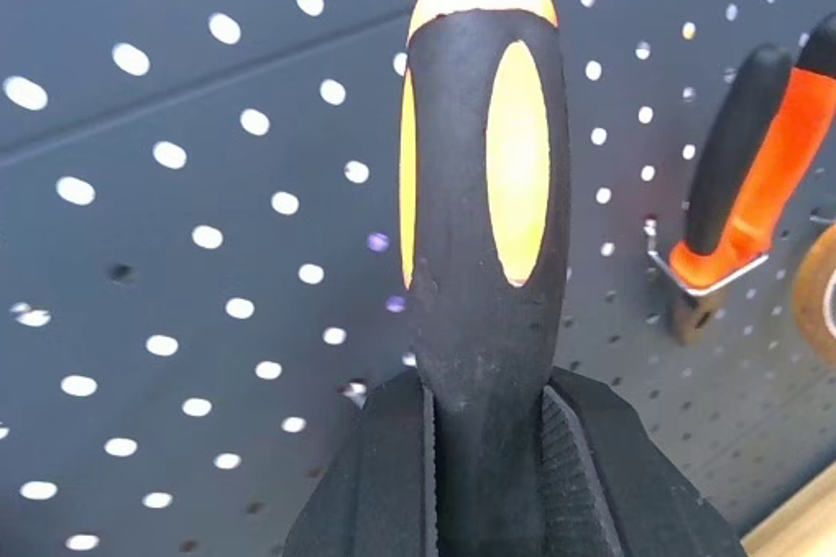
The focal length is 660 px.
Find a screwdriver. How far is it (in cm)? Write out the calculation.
Position in the image: (485, 178)
Edges: (414, 340), (555, 340)
Apparent size = 555 - 414 = 141 px
True size ≈ 1.9 cm
Distance from the camera = focal length · true size / apparent size = 660 · 1.9 / 141 = 8.9 cm
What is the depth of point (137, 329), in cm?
16.5
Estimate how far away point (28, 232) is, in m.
0.144
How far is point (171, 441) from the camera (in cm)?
18.2
